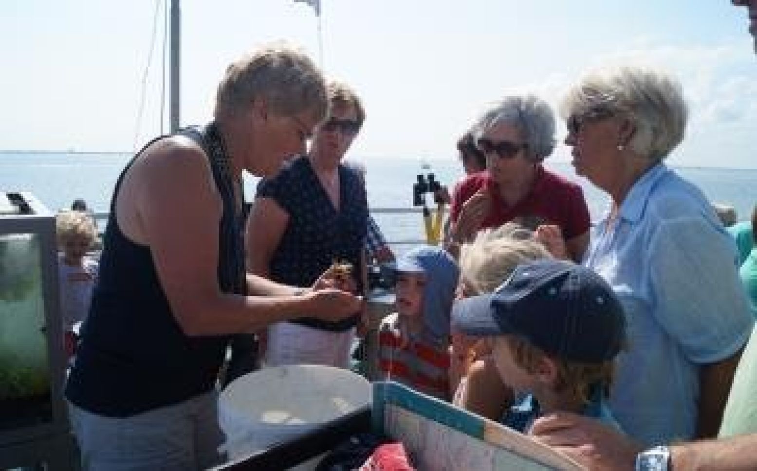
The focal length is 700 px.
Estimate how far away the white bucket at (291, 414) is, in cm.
163.0
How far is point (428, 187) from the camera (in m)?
6.039
